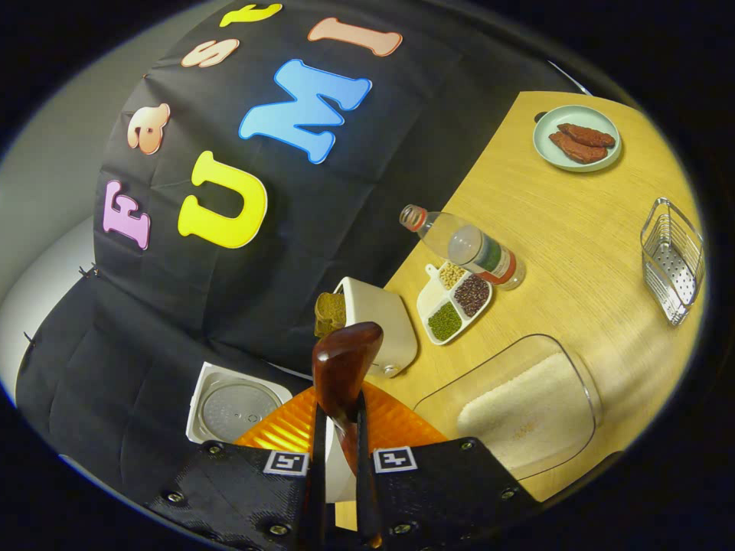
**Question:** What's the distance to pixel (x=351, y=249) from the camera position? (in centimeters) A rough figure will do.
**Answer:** About 81 cm.

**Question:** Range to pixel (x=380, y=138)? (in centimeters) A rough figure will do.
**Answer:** About 61 cm.

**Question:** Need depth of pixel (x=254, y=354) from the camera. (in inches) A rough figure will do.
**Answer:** About 43 in.

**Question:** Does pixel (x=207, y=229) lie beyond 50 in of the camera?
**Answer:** No.

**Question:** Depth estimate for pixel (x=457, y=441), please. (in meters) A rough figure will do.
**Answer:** About 0.07 m.

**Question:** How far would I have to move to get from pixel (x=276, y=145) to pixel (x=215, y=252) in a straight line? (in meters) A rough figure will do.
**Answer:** About 0.48 m.

